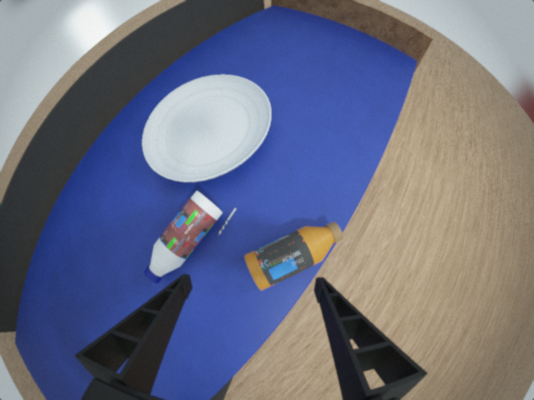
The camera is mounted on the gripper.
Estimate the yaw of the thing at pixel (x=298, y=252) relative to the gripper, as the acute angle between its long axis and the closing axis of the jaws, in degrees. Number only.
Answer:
26
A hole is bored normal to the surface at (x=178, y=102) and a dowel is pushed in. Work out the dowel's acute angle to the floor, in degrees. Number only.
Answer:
65
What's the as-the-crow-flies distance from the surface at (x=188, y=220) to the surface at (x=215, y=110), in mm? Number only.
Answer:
247
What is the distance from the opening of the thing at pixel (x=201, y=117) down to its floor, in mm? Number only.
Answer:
30
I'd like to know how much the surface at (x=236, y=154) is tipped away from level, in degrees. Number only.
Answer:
22
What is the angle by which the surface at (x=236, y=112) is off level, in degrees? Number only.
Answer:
0
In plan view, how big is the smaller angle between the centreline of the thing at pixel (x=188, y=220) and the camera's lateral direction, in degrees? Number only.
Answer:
53
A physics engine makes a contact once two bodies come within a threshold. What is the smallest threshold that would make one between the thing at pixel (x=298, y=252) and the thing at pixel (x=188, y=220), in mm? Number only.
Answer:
68
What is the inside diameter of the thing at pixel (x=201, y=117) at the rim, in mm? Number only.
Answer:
257
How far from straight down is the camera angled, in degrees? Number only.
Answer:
18
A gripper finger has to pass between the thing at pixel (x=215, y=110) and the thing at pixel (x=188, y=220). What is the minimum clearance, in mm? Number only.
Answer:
17
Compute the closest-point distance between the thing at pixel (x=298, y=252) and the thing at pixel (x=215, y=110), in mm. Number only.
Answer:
128
